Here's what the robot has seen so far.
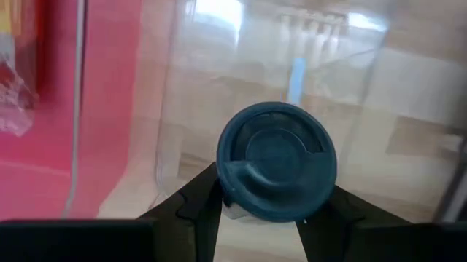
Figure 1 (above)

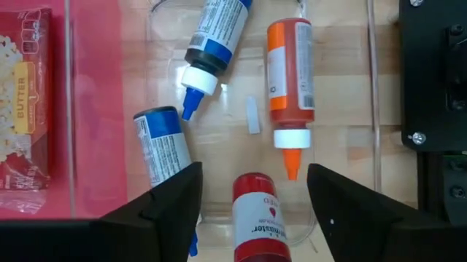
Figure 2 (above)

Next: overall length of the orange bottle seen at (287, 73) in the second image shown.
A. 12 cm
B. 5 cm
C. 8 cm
A
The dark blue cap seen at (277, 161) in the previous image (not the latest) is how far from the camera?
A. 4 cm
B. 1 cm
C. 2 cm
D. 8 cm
D
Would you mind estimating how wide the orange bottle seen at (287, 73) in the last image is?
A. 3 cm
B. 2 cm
A
